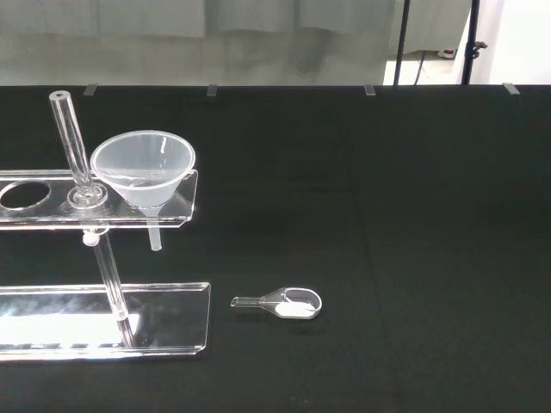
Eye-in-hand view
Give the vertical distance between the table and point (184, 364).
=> 0 mm.
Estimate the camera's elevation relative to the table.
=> 493 mm.
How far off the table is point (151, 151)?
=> 209 mm.
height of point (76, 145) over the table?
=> 236 mm.
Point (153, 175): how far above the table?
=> 193 mm.
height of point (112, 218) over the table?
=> 180 mm.
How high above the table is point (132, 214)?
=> 180 mm.
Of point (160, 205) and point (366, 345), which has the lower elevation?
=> Point (366, 345).
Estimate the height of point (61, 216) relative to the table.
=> 182 mm.
